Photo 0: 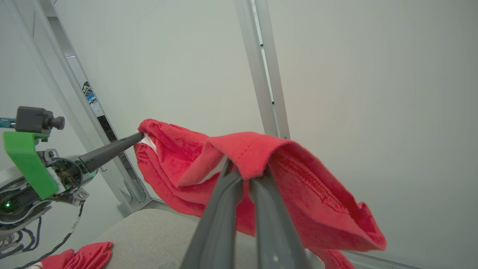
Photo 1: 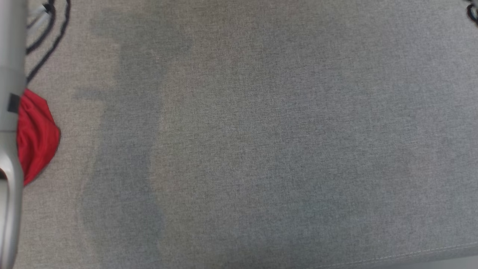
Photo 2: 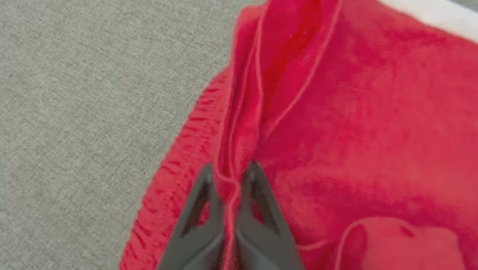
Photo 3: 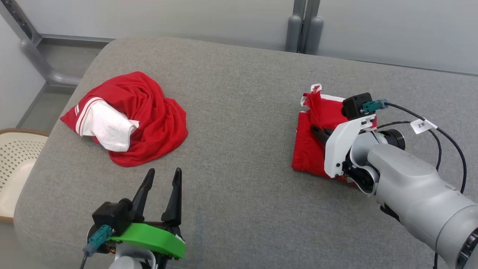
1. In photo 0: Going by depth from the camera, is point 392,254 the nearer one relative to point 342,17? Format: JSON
{"estimate": false}
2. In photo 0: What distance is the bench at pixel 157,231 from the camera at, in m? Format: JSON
{"estimate_m": 0.551}
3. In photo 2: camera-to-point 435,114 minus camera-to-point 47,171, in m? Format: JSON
{"estimate_m": -0.050}
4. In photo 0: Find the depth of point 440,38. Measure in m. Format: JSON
{"estimate_m": 0.303}
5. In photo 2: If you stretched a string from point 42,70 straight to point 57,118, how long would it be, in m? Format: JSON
{"estimate_m": 0.039}
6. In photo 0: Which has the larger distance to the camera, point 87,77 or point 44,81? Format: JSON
{"estimate": "point 87,77"}
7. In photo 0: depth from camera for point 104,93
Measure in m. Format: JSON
{"estimate_m": 0.932}
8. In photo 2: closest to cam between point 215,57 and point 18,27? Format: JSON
{"estimate": "point 215,57"}
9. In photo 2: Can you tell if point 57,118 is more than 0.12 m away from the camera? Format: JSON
{"estimate": true}
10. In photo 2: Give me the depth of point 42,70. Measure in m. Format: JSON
{"estimate_m": 0.230}
